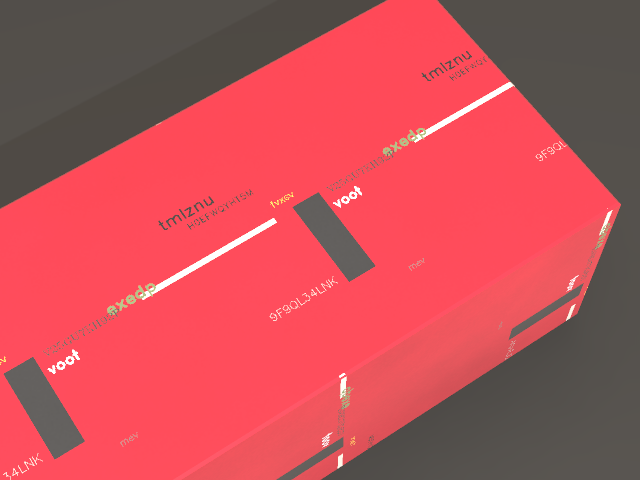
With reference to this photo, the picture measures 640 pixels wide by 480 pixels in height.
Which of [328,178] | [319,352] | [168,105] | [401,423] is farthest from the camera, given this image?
[168,105]

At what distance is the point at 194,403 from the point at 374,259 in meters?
0.059

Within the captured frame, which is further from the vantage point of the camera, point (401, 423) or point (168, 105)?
point (168, 105)

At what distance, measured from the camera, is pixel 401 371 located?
0.341 m

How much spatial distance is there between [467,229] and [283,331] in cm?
5.5

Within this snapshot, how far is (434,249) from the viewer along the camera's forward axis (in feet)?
1.096

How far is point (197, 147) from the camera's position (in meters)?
0.349

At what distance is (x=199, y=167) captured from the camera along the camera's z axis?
346 mm

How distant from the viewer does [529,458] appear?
0.379 m

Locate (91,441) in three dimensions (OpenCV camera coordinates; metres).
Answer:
(-0.054, 0.047, 0.310)

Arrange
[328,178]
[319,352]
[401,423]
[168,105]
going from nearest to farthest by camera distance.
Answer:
[319,352]
[328,178]
[401,423]
[168,105]

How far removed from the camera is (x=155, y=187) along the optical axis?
0.343 metres

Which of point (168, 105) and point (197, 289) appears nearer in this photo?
point (197, 289)

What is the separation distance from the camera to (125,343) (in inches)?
12.66

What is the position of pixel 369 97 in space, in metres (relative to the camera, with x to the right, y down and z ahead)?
(0.013, -0.039, 0.356)

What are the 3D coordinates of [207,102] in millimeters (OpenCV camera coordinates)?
(-30, -37, 355)

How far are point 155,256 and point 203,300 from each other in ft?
0.058

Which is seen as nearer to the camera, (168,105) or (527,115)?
(527,115)

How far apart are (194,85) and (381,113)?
0.106m

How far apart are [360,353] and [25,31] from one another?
199 millimetres

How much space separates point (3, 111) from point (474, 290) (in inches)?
7.39

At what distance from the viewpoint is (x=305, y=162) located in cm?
34.6

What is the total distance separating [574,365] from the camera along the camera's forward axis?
392 mm
